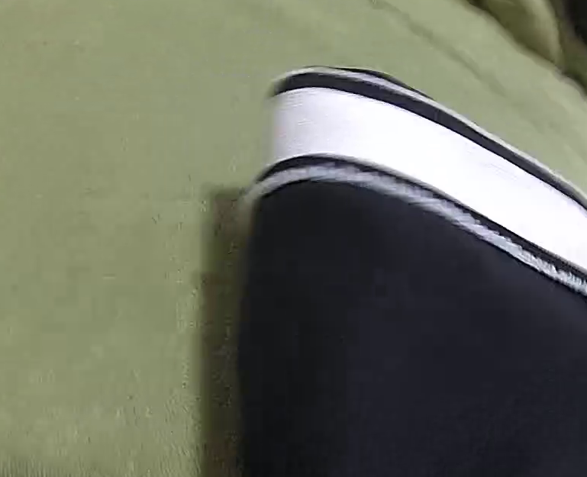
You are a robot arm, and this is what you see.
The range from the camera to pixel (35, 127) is 6.5 in.
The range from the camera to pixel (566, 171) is 13.5 in.
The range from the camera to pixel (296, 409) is 4.1 in.
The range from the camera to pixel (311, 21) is 12.1 in.
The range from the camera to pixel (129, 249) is 5.7 in.
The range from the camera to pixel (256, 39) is 10.3 in.
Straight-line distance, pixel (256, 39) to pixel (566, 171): 10.3 in.
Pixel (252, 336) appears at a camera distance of 4.7 in.
